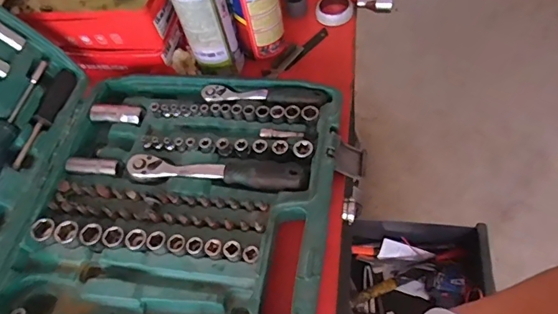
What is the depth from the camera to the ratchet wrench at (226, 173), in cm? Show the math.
Edges: (125, 165), (307, 179)
Physical size across the view ≈ 20.0 cm
Size in the image = √((307 - 125)² + (179 - 165)²) = 183 px
Focal length ≈ 440 px
Distance from the camera = focal length × physical size / size in the image = 440 × 20.0 / 183 = 48.1 cm
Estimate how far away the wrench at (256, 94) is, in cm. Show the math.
Edges: (200, 93), (327, 96)
Physical size across the view ≈ 15.3 cm
Size in the image = √((327 - 200)² + (96 - 93)²) = 127 px
Distance from the camera = focal length × physical size / size in the image = 440 × 15.3 / 127 = 53.0 cm
